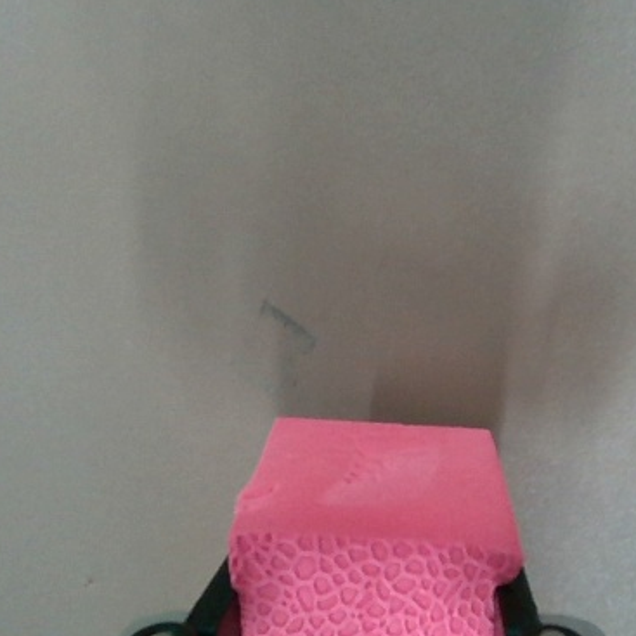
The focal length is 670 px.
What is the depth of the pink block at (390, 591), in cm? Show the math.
Real span ~ 5.1 cm
Edge pixels: (239, 589), (493, 593)
Span in the image = sqrt((493 - 239)**2 + (593 - 589)**2) = 254 px
Depth = focal length * real span / span in the image = 670 * 5.1 / 254 = 13.5 cm
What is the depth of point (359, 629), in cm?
13.5
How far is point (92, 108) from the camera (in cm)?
19.8
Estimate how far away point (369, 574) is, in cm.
13.4
